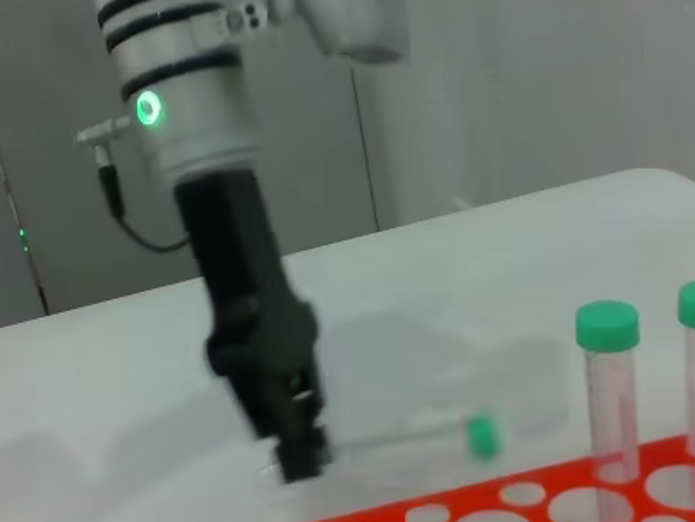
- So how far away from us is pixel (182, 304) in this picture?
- The distance from the camera to pixel (182, 304) is 90.2 cm.
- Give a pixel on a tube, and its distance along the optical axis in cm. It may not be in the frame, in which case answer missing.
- (441, 437), 65.1 cm
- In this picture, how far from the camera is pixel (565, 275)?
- The depth of pixel (565, 275) is 84.0 cm.
